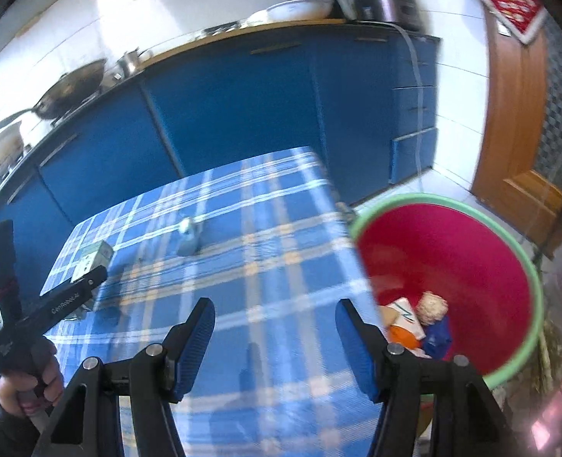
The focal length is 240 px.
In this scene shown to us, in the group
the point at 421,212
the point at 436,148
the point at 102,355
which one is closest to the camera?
the point at 102,355

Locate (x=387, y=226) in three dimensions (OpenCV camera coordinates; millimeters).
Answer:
(136, -4, 280)

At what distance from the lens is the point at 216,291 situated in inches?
8.05

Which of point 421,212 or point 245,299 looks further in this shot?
point 421,212

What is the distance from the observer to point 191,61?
1.471 ft

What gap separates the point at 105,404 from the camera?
4.5 centimetres

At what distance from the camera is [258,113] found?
0.616 metres

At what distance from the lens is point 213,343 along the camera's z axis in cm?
16.7

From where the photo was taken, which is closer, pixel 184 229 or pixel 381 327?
pixel 381 327

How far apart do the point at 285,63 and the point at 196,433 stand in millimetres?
762

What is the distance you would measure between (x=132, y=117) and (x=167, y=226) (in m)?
0.389

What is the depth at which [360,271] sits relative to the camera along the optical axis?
0.612 feet

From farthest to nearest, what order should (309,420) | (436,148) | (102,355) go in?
(436,148), (102,355), (309,420)

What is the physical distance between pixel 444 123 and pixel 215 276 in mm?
1325

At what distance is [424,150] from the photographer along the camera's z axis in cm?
104.9

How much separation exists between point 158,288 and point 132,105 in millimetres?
495

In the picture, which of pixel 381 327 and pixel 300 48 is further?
pixel 300 48

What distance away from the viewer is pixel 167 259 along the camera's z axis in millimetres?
250

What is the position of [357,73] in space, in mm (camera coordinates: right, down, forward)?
(266, -541, 659)

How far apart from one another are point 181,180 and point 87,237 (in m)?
0.230

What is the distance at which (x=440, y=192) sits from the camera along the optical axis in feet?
3.339

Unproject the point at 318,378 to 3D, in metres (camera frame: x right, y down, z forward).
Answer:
(0.026, 0.098, 0.132)

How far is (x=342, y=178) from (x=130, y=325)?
881 millimetres
